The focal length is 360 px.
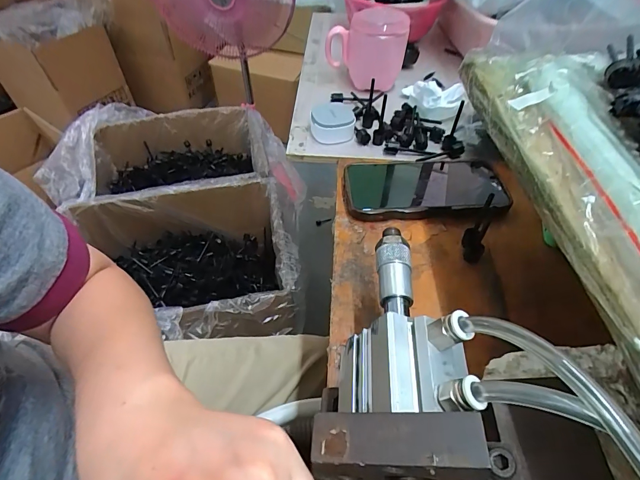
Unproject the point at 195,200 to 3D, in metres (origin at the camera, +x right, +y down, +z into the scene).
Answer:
(-0.276, -0.087, 0.796)

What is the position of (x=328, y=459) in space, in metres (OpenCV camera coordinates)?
(0.004, 0.091, 0.149)

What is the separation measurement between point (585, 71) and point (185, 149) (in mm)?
970

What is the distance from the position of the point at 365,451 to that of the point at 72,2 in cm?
192.2

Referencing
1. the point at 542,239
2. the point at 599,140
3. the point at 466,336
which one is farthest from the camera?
the point at 542,239

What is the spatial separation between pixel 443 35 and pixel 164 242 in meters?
0.724

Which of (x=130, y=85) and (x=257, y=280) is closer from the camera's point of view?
(x=257, y=280)

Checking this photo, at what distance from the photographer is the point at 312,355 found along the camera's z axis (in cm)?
47.0

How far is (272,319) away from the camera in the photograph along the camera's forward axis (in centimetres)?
62.0

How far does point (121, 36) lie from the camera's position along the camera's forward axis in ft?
5.225

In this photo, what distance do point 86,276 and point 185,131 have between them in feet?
2.799

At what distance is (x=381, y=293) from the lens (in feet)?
0.768

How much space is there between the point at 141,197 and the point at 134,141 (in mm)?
349

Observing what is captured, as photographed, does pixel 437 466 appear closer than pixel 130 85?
Yes

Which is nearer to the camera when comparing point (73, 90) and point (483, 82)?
point (483, 82)

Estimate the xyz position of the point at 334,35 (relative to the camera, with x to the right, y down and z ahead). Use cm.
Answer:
(2.1, -29.1, 51.2)

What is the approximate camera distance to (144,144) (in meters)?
1.014

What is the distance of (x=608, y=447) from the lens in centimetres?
19.1

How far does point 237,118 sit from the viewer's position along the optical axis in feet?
3.247

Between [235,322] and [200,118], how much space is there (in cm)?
65.1

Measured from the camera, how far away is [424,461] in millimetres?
139

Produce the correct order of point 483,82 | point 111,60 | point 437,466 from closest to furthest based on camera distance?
point 437,466, point 483,82, point 111,60

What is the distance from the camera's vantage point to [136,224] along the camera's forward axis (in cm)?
80.8
